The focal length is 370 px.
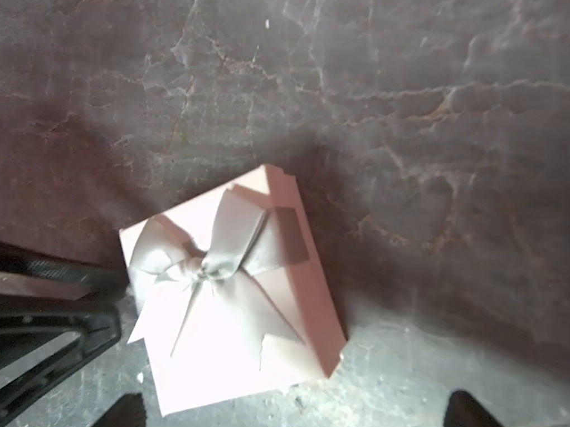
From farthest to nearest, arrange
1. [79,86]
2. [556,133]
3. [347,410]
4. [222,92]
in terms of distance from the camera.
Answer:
[79,86] > [222,92] > [347,410] > [556,133]

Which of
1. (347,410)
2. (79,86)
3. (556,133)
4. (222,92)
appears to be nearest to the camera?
(556,133)

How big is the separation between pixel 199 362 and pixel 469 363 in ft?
0.337

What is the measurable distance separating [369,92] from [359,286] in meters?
0.077

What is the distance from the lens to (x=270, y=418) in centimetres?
17.3

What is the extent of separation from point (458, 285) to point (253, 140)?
0.106 meters

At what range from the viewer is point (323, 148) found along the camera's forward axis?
6.52 inches

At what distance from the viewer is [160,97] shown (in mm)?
201

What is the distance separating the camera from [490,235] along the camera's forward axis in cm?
14.0

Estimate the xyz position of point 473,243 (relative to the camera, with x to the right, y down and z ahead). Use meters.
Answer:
(0.072, 0.011, 0.142)

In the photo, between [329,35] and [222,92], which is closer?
[329,35]

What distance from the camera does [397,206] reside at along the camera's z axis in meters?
0.153

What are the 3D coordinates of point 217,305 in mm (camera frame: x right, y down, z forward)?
(-25, 31, 139)

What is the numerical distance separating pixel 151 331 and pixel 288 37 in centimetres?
13.4

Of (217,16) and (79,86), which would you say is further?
(79,86)

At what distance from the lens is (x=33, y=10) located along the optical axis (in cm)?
24.2

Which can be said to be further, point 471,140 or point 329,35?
point 329,35

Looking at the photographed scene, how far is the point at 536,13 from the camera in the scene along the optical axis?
135mm

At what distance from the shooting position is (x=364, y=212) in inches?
6.24

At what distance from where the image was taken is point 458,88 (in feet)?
0.476

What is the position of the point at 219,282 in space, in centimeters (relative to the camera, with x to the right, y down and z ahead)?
(-2.4, 2.3, 13.8)

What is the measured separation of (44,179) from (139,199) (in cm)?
7.8

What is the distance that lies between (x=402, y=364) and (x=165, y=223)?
0.358ft
